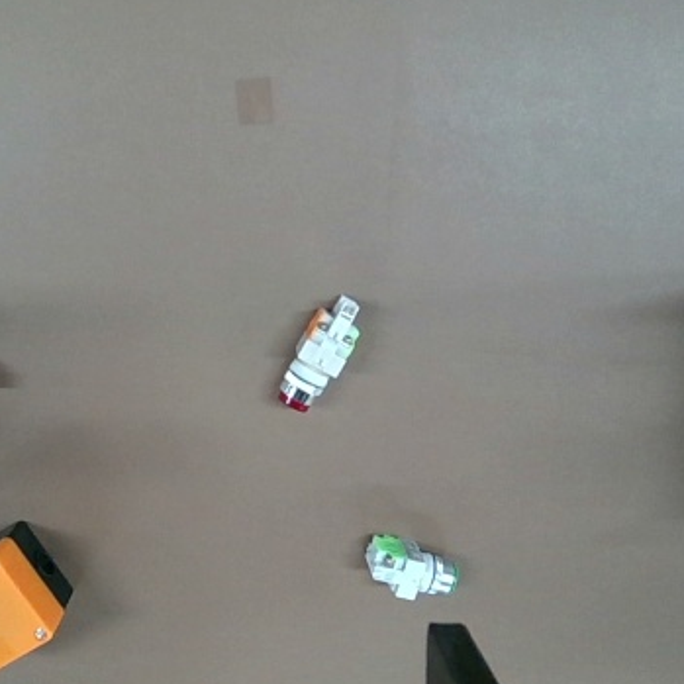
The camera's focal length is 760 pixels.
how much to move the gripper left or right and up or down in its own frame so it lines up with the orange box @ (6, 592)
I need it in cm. 15.7 cm to the left, then 12.5 cm down
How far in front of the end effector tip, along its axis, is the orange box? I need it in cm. 33.3 cm
